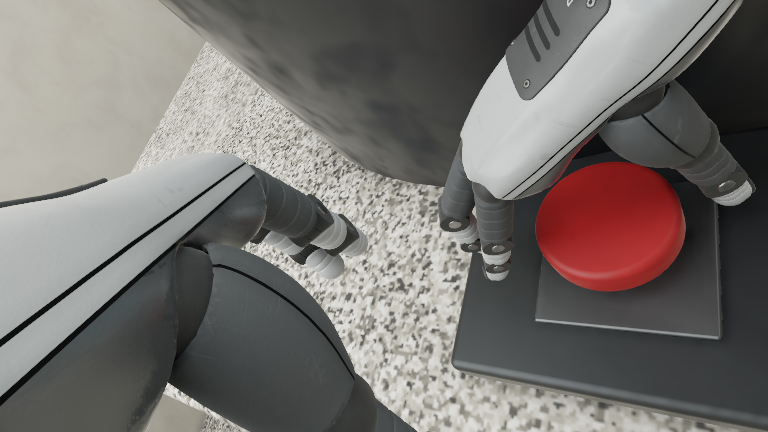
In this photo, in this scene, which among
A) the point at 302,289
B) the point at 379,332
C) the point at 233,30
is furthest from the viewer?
the point at 379,332

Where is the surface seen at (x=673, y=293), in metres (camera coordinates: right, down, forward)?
(0.149, 0.040, 0.224)

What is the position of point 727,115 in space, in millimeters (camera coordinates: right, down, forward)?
(198, -58, 251)

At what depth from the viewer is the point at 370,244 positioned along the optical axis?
421mm

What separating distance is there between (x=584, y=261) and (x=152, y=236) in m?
0.197

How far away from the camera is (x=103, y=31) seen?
4.658 ft

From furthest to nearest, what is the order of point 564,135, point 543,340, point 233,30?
1. point 233,30
2. point 543,340
3. point 564,135

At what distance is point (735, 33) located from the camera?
8.21 inches

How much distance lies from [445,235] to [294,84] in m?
0.174

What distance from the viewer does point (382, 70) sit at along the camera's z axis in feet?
0.894

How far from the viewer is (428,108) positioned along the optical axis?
293 mm

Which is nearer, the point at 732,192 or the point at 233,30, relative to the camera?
the point at 732,192

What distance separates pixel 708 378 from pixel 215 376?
225 millimetres

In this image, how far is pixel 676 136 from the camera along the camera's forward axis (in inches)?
5.78

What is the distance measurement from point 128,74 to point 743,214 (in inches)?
66.77

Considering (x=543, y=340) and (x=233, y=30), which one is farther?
(x=233, y=30)

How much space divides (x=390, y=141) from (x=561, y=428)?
233mm

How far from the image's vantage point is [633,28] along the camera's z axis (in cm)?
12.2

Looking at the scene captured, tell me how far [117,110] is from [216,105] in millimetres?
778

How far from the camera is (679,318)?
21.8 cm

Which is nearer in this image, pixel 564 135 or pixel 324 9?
pixel 564 135

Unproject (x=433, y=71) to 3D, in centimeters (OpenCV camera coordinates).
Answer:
(2.9, -8.6, 25.9)

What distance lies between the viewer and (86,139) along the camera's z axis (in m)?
1.367
